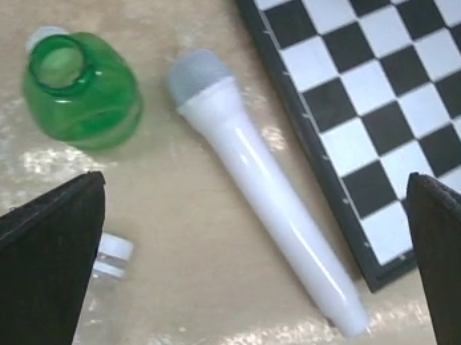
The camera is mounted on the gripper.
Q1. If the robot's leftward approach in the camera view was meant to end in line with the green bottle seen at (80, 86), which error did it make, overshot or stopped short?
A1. Stopped short.

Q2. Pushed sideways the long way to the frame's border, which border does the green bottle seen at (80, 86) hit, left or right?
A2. Right.

